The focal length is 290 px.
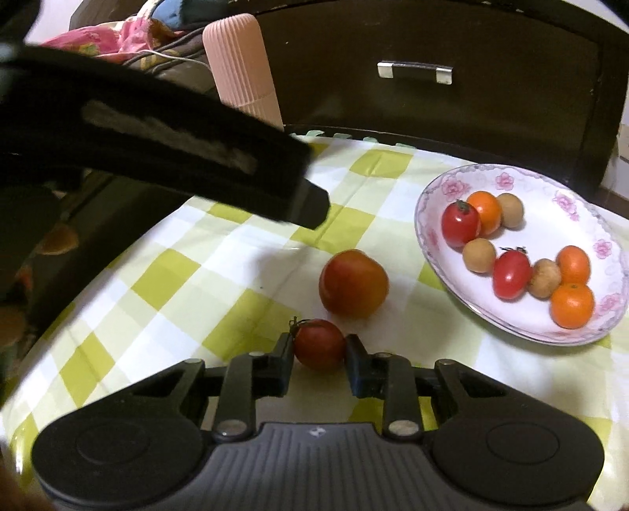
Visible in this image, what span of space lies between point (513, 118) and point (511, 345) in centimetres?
28.0

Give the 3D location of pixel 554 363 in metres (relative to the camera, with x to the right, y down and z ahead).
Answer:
(0.152, 0.058, 0.136)

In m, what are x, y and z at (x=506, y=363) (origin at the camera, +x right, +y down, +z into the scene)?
(0.116, 0.055, 0.147)

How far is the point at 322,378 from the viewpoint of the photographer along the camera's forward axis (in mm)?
165

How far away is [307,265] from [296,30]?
33.3 centimetres

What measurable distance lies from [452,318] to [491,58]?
29.6cm

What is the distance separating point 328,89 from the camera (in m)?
0.356

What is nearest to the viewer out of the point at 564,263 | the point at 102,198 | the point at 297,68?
the point at 564,263

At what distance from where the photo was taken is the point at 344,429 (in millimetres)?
57

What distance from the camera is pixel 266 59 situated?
0.236m

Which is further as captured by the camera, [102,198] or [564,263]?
[102,198]

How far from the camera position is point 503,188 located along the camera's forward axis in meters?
0.223

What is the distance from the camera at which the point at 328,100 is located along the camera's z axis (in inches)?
14.56

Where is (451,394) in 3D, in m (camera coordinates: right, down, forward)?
(0.036, 0.033, 0.068)

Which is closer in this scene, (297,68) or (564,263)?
(564,263)

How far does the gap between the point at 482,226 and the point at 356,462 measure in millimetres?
200

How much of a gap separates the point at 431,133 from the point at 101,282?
1.429 feet

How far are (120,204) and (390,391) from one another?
367mm

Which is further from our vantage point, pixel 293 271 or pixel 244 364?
pixel 293 271

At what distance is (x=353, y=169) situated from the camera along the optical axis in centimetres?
30.2

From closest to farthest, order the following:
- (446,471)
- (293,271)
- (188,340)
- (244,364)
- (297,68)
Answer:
(446,471) → (244,364) → (188,340) → (293,271) → (297,68)

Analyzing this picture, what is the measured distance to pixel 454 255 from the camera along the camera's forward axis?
19.5cm

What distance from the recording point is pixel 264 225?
264 millimetres
